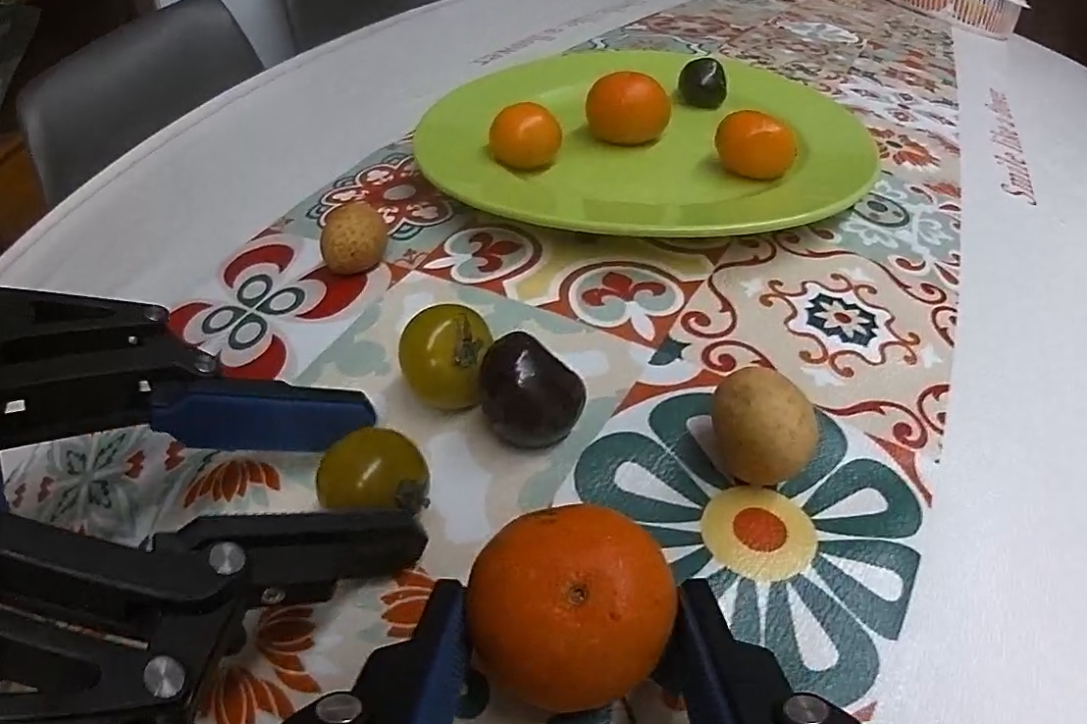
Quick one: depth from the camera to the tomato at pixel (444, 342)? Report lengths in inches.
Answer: 6.1 in
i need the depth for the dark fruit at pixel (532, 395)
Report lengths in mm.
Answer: 148 mm
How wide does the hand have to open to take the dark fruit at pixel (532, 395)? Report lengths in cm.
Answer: 2.9 cm
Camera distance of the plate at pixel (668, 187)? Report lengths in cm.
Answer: 23.7 cm
